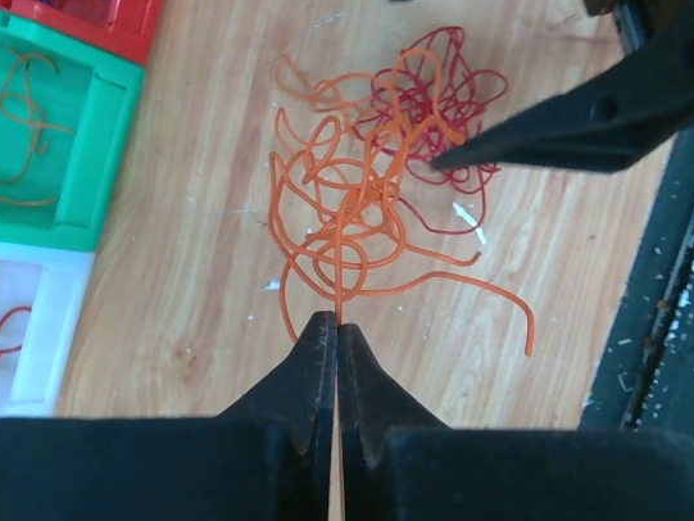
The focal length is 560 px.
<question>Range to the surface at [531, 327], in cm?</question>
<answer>Roughly 37.1 centimetres.</answer>
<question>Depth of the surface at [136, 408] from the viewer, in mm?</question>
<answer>I'd say 394 millimetres.</answer>
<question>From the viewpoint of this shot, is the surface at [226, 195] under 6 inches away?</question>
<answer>No.</answer>
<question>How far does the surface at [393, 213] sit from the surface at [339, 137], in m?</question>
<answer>0.061 metres</answer>
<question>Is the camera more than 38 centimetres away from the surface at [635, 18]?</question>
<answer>No.</answer>
